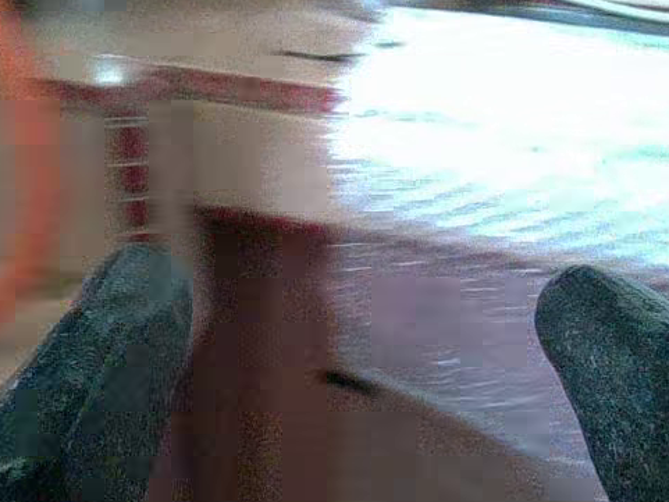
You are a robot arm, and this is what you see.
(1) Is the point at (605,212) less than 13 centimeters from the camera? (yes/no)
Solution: no
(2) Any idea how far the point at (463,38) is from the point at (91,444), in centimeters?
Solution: Close to 36.6 centimeters.
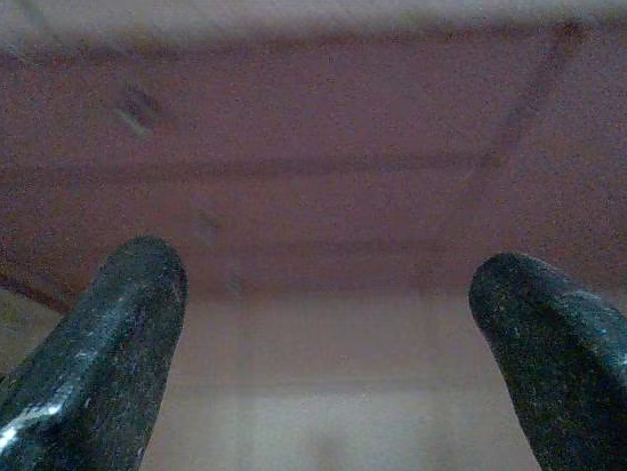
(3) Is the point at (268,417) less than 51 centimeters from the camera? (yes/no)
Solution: no
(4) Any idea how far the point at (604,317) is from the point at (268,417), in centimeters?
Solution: Close to 69.5 centimeters.
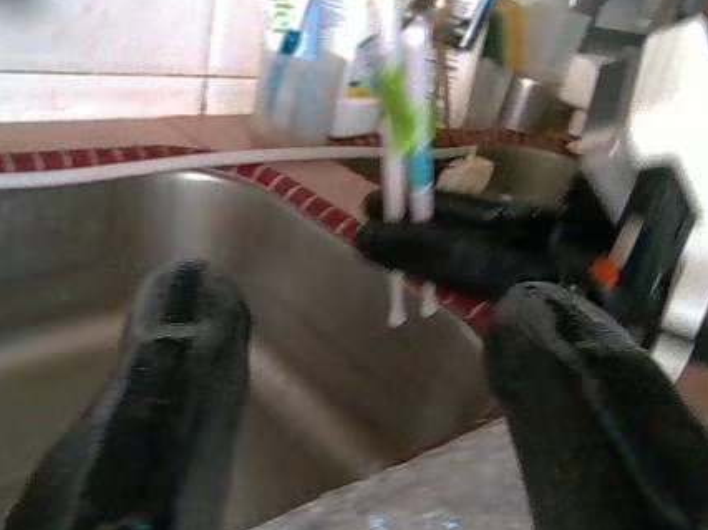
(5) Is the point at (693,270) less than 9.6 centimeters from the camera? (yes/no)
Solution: no
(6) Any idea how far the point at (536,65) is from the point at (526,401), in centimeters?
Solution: Close to 79.6 centimeters.
